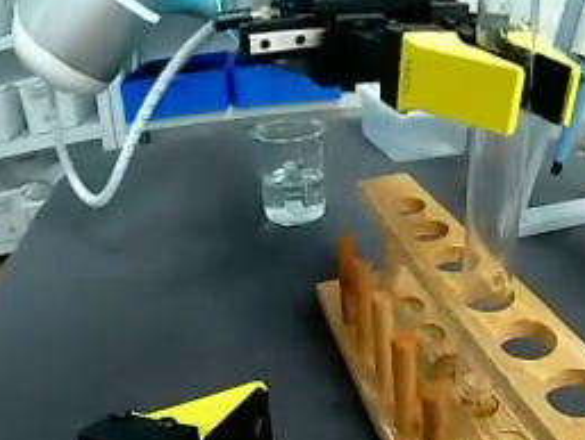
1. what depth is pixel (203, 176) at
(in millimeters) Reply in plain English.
Looking through the camera, pixel (203, 176) is about 575 mm away.
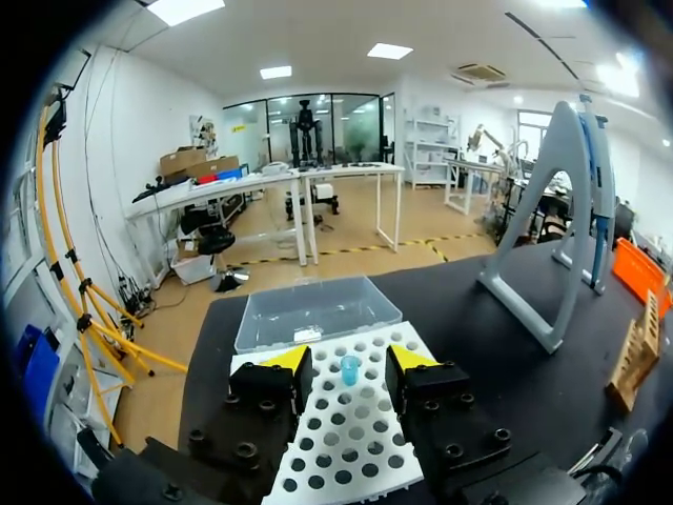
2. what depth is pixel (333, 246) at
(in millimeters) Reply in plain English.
Looking through the camera, pixel (333, 246) is about 2114 mm away.
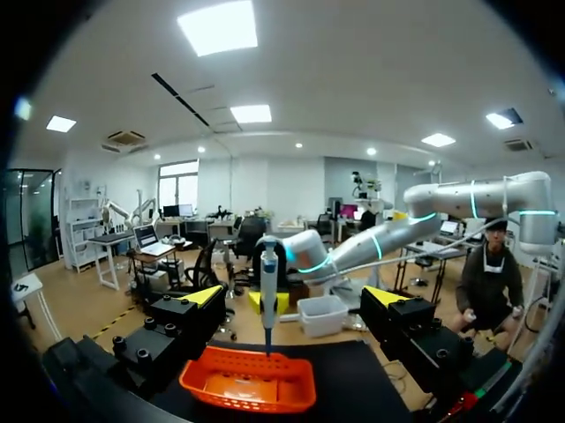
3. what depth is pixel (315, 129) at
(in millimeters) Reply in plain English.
Looking through the camera, pixel (315, 129) is about 3342 mm away.
